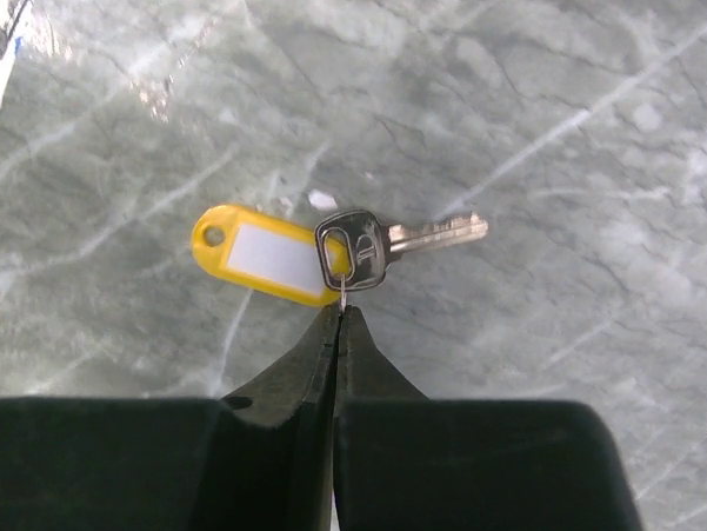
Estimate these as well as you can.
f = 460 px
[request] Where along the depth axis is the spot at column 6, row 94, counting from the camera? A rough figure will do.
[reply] Approx. 12 cm
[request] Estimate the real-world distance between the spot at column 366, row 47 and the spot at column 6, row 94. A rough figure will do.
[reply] Approx. 9 cm
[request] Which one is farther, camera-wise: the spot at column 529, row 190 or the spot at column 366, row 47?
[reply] The spot at column 529, row 190
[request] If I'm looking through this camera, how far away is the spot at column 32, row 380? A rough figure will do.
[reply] Approx. 16 cm
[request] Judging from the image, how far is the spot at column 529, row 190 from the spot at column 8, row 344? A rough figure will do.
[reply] Approx. 17 cm
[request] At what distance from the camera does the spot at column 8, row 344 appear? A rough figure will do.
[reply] Approx. 15 cm
